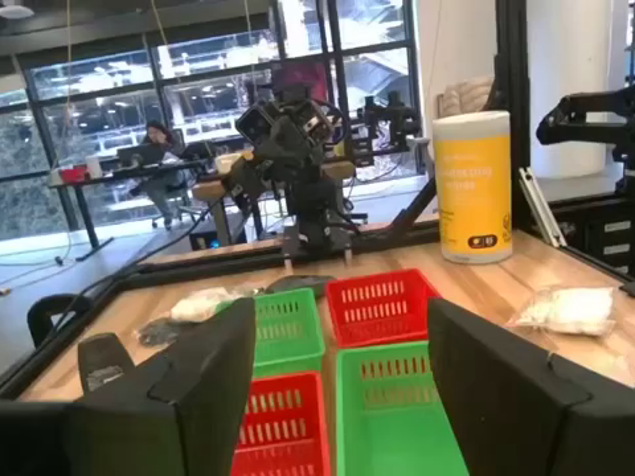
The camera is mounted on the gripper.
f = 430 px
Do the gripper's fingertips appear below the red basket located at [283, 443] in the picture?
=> No.
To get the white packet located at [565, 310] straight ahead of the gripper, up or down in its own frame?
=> Go down.
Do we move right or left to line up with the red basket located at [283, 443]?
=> Going by the photo, left.
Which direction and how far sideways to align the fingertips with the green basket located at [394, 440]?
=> Close to 0.057 m to the right.
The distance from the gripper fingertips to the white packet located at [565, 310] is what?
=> 0.442 m, roughly.
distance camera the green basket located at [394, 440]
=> 0.334 m from the camera.
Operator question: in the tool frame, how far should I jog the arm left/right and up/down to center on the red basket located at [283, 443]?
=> Go 0.031 m to the left and 0.218 m down.
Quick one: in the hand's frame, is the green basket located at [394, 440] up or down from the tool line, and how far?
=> The gripper should go 0.205 m down.
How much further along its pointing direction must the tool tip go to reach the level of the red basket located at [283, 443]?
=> Approx. 0.175 m.
